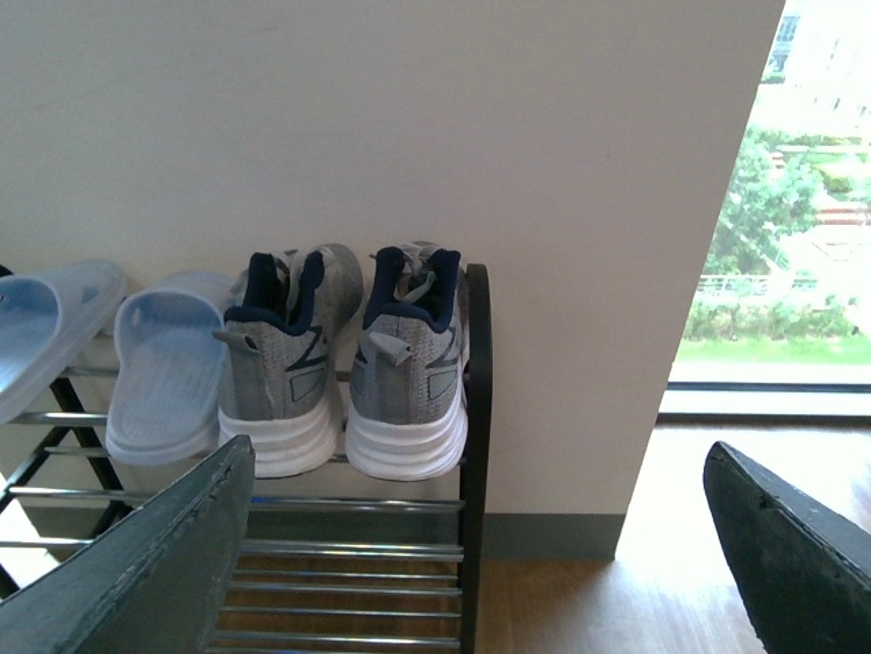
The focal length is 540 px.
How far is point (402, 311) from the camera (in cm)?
32.3
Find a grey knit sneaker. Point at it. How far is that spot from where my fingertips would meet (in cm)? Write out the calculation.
Where the fingertips would meet: pixel (478, 455), depth: about 10.0 cm
Grey knit sneaker: pixel (279, 398), depth: about 35.8 cm
Ahead = object depth - fingertip depth = 35.8 - 10.0 = 25.8 cm
Right of the fingertips: about -11.1 cm
Down from the fingertips: about 2.0 cm
Straight-line distance = sqrt(ahead^2 + right^2 + down^2) = sqrt(25.8^2 + (-11.1)^2 + 2.0^2) = 28.2 cm
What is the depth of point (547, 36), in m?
0.442
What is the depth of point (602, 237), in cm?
53.9
